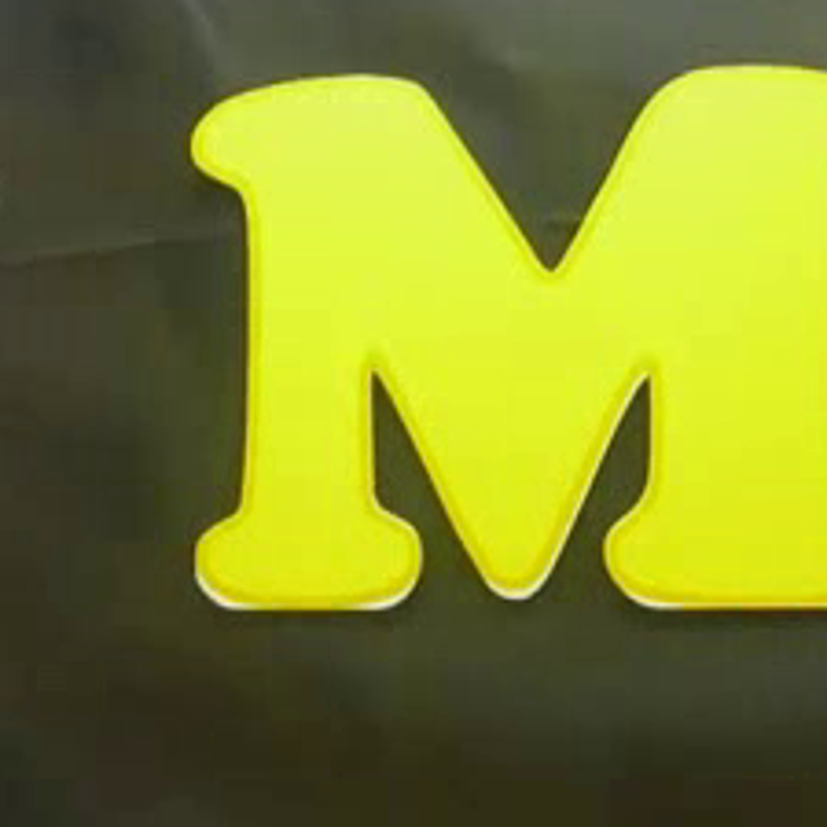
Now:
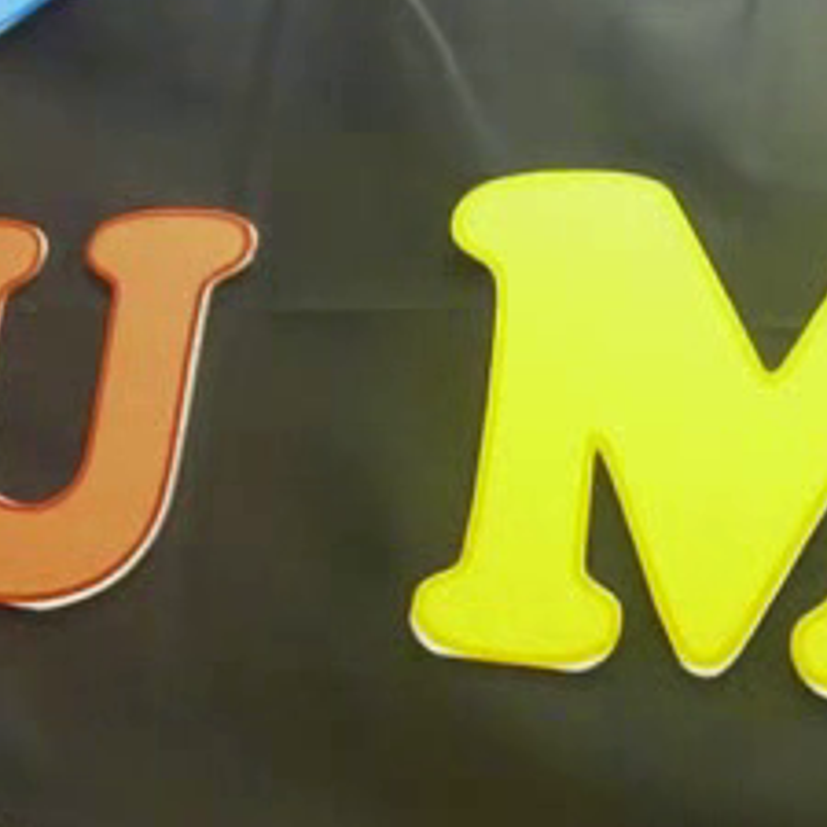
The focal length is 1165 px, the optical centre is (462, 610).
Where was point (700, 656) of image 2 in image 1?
[509, 578]
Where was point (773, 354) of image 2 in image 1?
[551, 250]
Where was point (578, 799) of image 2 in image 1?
[400, 742]
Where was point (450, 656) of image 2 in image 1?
[243, 609]
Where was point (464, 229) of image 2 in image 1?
[207, 152]
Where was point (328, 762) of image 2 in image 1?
[135, 736]
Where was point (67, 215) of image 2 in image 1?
out of view
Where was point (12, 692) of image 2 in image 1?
out of view
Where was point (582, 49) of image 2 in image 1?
out of view
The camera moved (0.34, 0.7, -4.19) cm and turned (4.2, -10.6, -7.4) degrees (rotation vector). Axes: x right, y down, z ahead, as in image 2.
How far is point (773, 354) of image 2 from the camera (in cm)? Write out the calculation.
Match in image 1: (551, 250)
Lens distortion: too large to triangulate
Estimated depth ≈ 59.0 cm
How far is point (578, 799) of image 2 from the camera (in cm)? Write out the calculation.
Match in image 1: (400, 742)
Lens distortion: too large to triangulate
Estimated depth ≈ 63.8 cm
